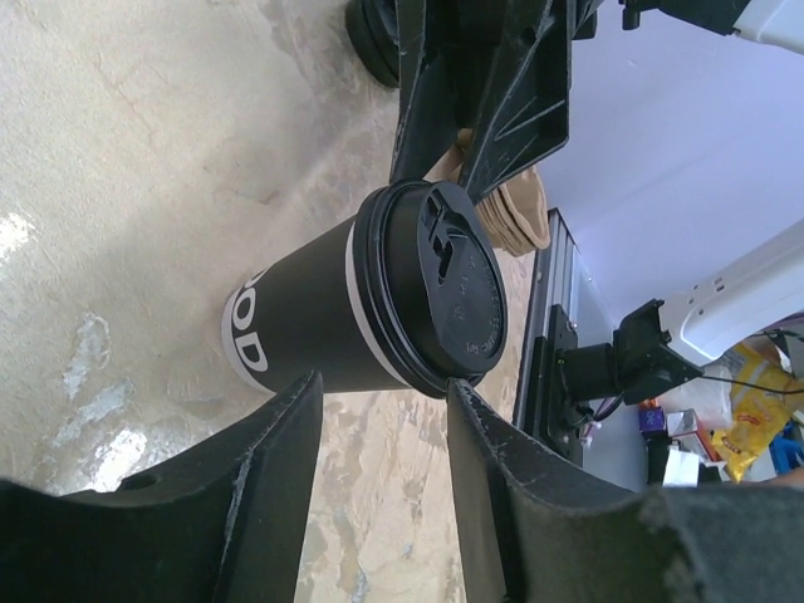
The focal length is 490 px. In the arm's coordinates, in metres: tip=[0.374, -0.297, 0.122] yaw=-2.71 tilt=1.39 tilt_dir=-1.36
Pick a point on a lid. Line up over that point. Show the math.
Lid: at (442, 270)
Where the gripper would land: (189, 431)
Gap right in the image: about 0.029 m
Gap up in the image: about 0.051 m
Image right, in the arm's axes = (cos(yaw), sin(yaw)) = (cos(-2.71), sin(-2.71)) = (-0.908, -0.418)
Image up, in the arm's axes = (-sin(yaw), cos(yaw)) = (0.418, -0.908)
Move = gap right * image right + gap up * image up = 0.029 * (-0.908, -0.418) + 0.051 * (0.418, -0.908) = (-0.005, -0.058) m
New position = tip + move = (0.374, -0.297) + (-0.005, -0.058) = (0.369, -0.355) m
Distance to move = sqrt((-0.005)^2 + (-0.058)^2) = 0.058 m
Lined up to begin with (within 0.02 m)? 0.058 >= 0.02, so no
